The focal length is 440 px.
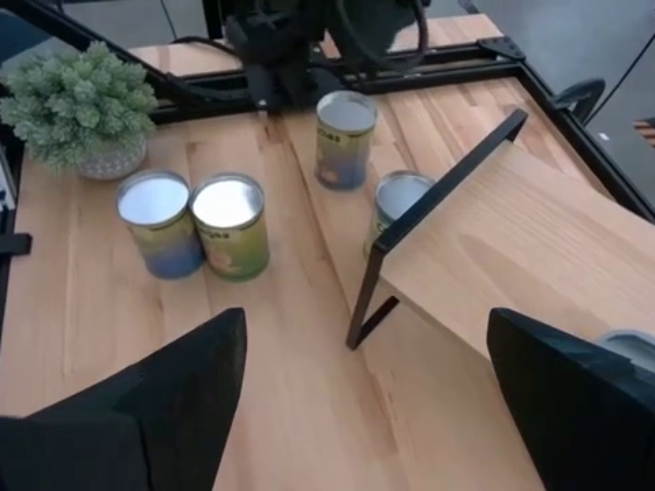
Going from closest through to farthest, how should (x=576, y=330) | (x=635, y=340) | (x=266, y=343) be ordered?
1. (x=635, y=340)
2. (x=576, y=330)
3. (x=266, y=343)

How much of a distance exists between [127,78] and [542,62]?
234.2cm

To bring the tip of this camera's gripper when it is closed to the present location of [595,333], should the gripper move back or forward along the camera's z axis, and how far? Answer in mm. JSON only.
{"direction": "forward", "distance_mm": 190}

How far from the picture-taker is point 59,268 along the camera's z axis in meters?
0.470

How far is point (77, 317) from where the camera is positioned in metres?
0.440

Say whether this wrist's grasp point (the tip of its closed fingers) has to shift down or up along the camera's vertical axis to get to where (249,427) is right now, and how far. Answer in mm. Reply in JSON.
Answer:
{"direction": "down", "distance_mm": 142}

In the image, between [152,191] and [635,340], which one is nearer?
[635,340]

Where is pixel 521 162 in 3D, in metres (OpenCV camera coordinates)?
(0.173, -0.073, 0.390)

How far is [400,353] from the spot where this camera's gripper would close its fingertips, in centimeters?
34.5

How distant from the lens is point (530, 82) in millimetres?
687

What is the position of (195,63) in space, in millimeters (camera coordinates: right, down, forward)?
(-202, -280, 681)

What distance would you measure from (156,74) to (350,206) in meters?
0.289

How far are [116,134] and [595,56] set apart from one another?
103.15 inches

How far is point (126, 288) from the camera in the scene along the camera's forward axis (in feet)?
1.512

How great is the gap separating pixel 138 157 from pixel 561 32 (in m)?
2.669

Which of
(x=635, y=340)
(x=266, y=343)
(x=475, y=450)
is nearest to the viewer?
(x=635, y=340)

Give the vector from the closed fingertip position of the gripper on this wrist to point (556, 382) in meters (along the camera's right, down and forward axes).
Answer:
(0.030, 0.006, -0.029)

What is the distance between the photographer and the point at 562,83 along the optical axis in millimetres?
2158

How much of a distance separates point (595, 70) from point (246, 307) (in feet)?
8.189

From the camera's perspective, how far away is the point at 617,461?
6.6cm

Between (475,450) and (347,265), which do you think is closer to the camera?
(475,450)

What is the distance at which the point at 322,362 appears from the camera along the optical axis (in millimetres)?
428

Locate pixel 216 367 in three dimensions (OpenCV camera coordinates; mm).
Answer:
(-21, 23, 83)

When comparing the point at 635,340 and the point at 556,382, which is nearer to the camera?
the point at 556,382

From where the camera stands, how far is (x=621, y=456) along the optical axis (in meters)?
0.065

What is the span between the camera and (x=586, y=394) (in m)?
0.072

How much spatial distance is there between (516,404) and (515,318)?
0.72 inches
